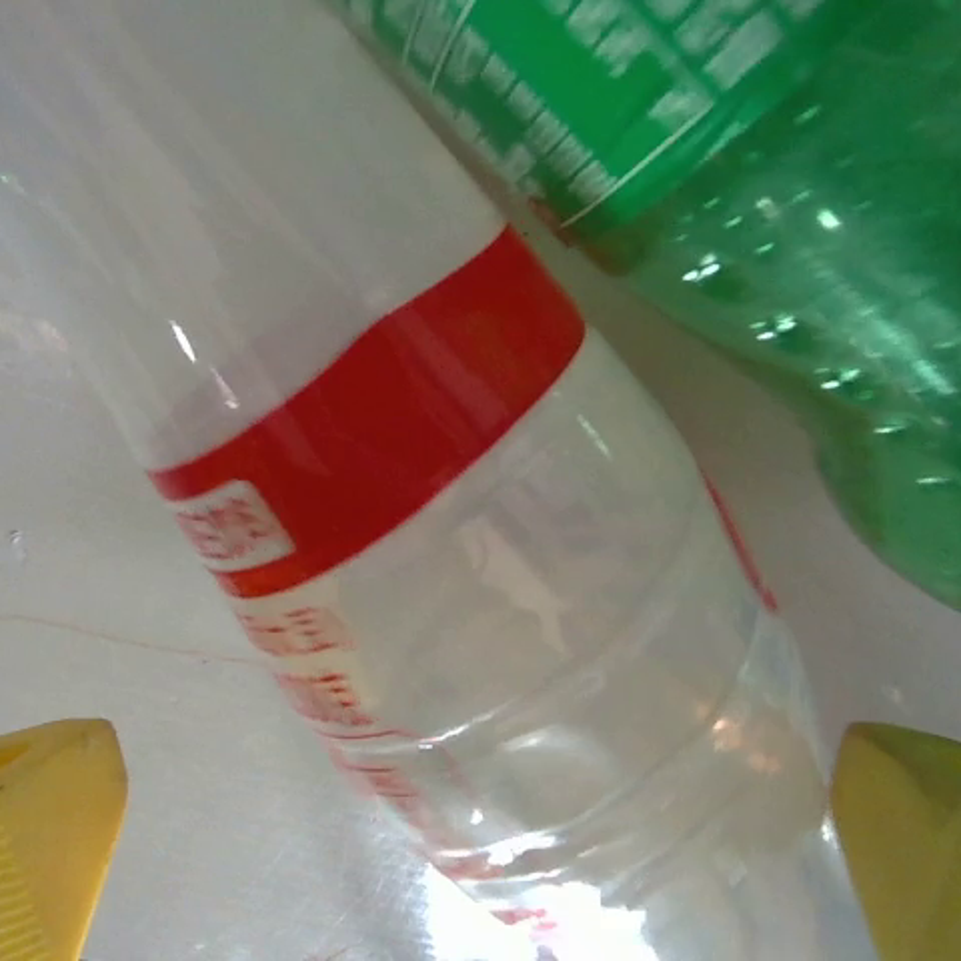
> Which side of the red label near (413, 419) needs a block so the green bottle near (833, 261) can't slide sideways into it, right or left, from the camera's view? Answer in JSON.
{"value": "right"}
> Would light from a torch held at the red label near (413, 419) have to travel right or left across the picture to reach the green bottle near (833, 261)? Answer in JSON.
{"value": "right"}
